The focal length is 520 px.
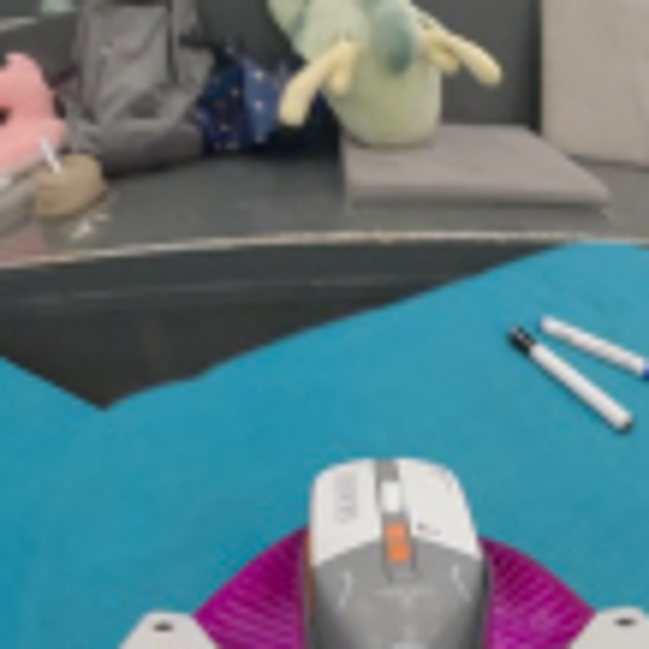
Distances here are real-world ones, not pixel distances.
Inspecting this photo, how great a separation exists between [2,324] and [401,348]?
65.4 centimetres

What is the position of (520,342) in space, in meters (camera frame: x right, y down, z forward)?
(0.177, 0.015, 0.449)

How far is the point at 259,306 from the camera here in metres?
0.74

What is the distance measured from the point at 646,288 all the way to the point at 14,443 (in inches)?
27.62

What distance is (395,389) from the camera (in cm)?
42.0

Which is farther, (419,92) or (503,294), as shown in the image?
(419,92)

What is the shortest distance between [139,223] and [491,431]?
63.2 centimetres

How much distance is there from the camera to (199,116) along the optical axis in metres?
1.00

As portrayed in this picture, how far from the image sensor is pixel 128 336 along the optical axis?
0.75 meters

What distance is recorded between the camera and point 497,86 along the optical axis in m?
1.12

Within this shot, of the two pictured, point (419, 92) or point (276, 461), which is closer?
point (276, 461)

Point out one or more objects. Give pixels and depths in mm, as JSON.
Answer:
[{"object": "teal desk mat", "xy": [92, 425], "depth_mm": 399}]

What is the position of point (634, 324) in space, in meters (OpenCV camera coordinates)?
(0.332, -0.002, 0.493)

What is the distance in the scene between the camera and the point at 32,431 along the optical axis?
0.39m

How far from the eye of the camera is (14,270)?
69.2cm

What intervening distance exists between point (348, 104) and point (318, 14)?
18.8 centimetres

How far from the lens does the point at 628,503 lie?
0.30 metres

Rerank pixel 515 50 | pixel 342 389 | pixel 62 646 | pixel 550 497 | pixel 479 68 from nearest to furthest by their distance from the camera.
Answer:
pixel 62 646 < pixel 550 497 < pixel 342 389 < pixel 479 68 < pixel 515 50
